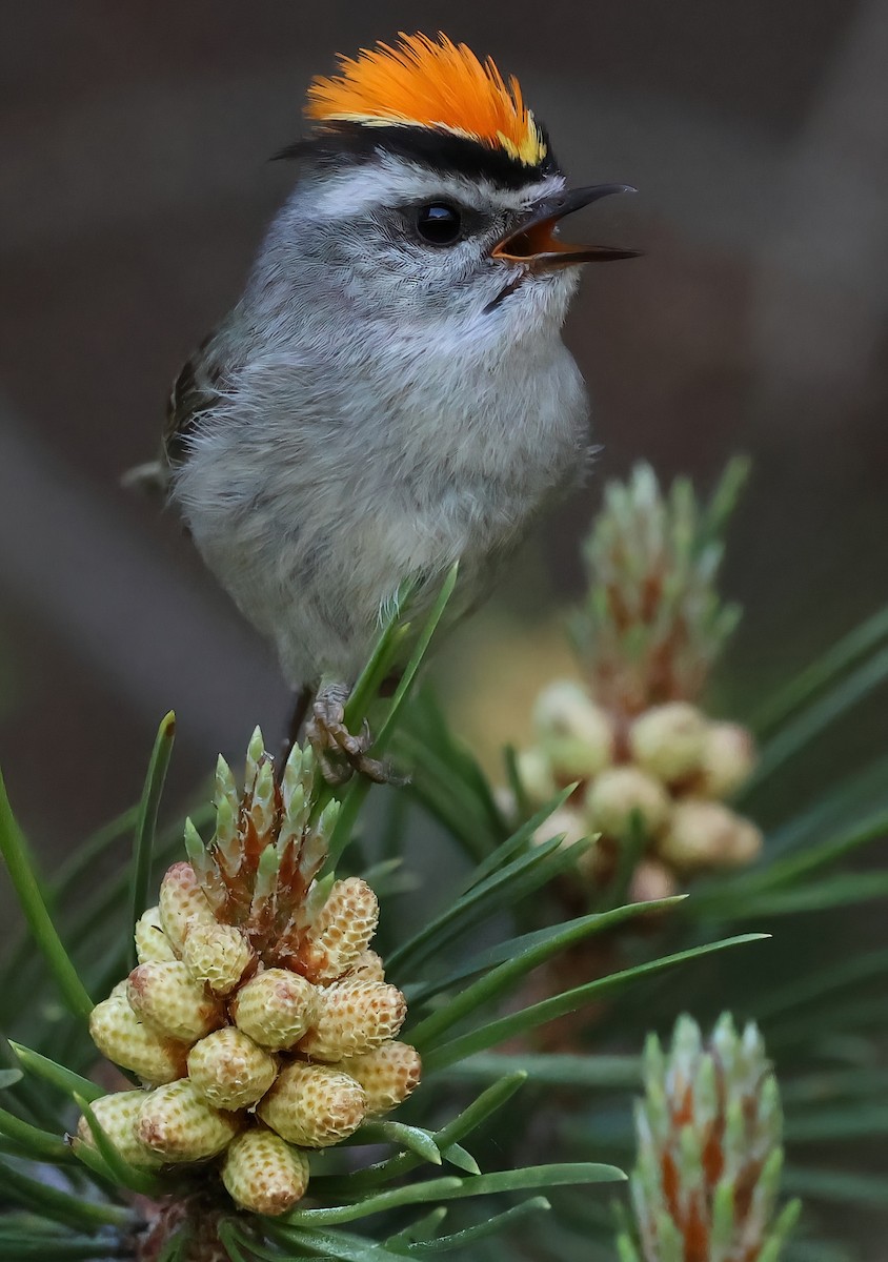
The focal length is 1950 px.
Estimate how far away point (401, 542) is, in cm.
18.5
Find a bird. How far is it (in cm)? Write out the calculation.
Pixel: (388, 371)
Opposite edges: (297, 725), (469, 48)
Apparent size = sqrt((469 - 297)^2 + (725 - 48)^2) = 699 px
Real size ≈ 7.0 cm
Distance = focal length * real size / apparent size = 1950 * 7.0 / 699 = 19.5 cm
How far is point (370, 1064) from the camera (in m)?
0.13
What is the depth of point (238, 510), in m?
0.19
